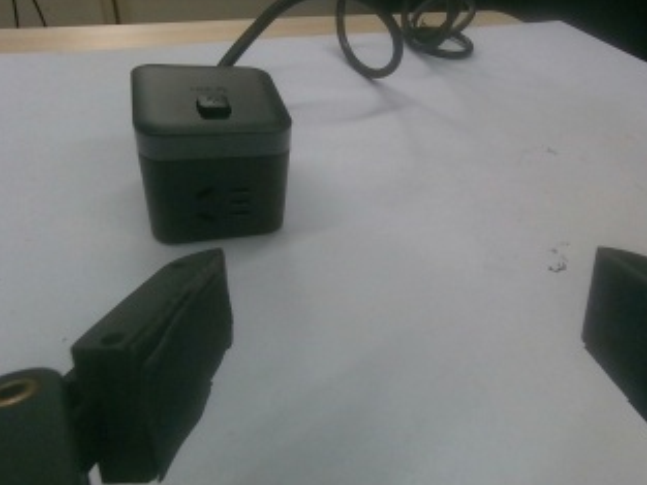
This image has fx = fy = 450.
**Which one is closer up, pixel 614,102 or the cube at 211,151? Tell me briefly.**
the cube at 211,151

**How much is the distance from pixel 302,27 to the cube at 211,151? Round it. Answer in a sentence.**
My estimate is 14 inches.

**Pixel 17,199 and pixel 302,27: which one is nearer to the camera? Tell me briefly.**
Pixel 17,199, it seems.

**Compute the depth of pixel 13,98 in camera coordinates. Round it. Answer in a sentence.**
I'd estimate 11 inches.

